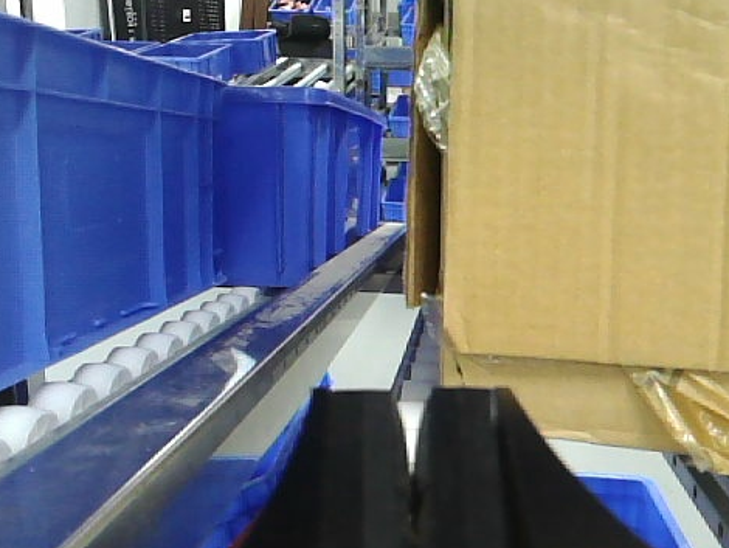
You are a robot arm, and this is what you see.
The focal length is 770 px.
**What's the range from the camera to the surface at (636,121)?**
about 28.6 cm

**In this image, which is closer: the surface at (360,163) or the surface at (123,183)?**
the surface at (123,183)

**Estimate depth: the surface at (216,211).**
about 62.8 cm

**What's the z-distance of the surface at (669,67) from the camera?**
about 28.2 cm

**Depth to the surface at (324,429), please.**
about 10.2 cm

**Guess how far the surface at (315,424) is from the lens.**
about 10.3 cm

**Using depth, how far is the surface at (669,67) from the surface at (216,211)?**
about 41.9 cm

